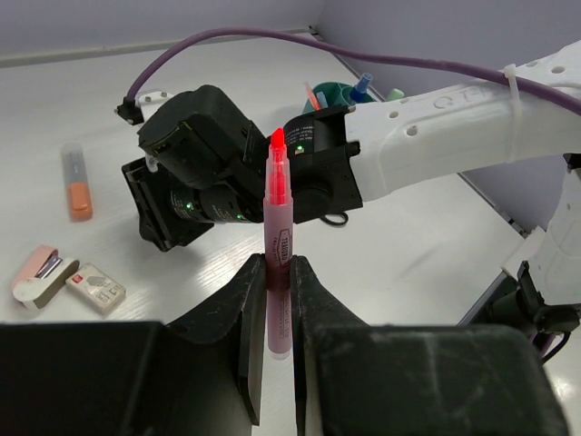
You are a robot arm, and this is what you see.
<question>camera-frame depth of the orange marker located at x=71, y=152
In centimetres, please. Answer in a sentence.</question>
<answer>The orange marker located at x=71, y=152 has a depth from the camera of 47.1 centimetres.</answer>
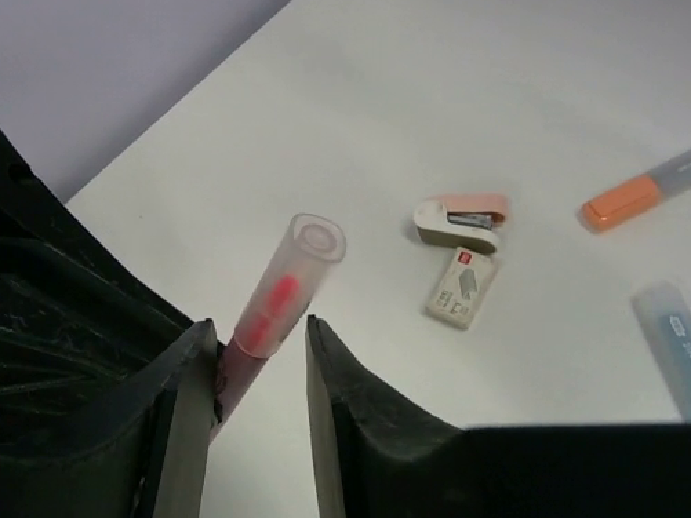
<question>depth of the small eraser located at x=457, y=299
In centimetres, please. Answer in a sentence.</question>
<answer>The small eraser located at x=457, y=299 has a depth from the camera of 38.2 centimetres.</answer>
